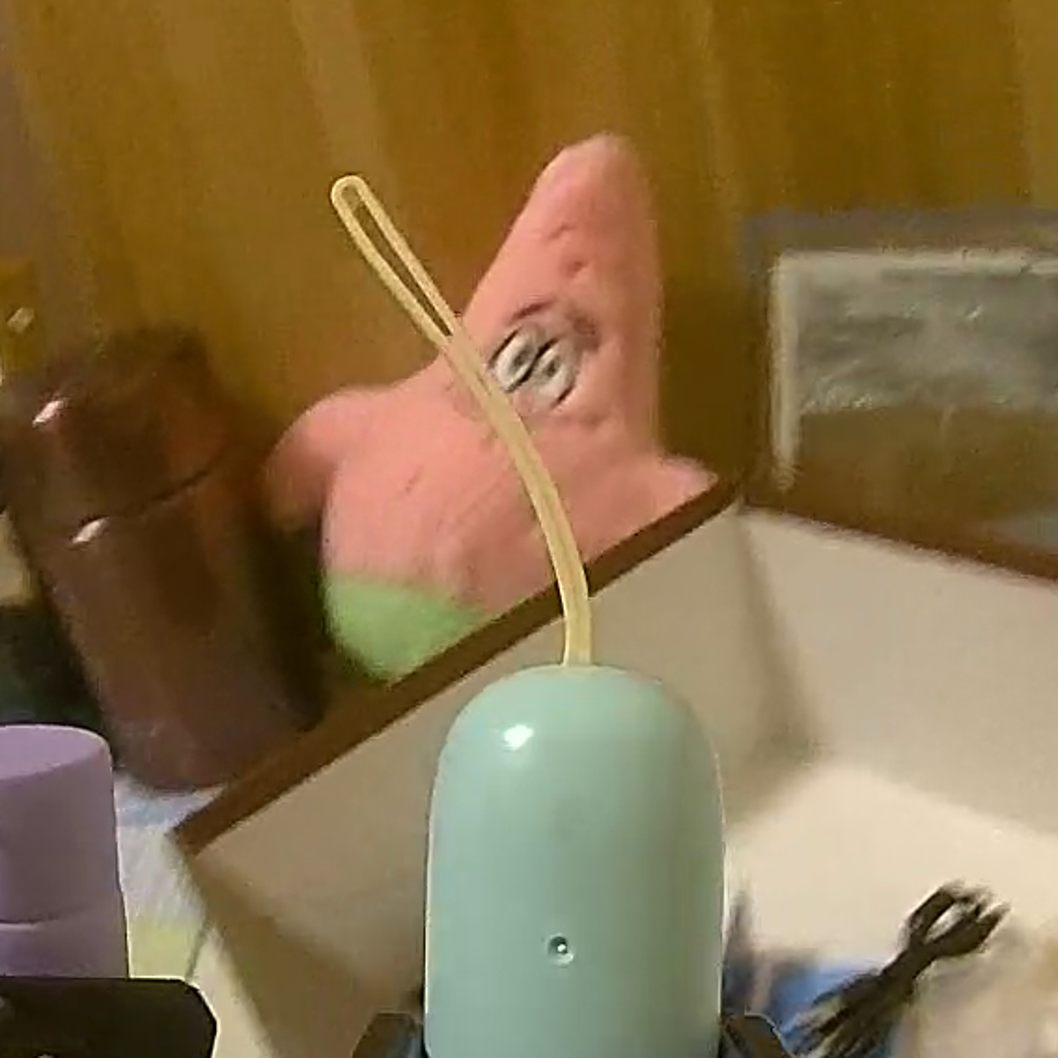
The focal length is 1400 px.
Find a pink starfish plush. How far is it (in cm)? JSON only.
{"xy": [433, 540], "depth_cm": 53.9}
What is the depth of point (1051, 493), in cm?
55.8
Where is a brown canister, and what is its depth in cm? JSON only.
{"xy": [122, 446], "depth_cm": 55.1}
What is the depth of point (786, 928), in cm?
46.6
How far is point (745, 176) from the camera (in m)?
0.585
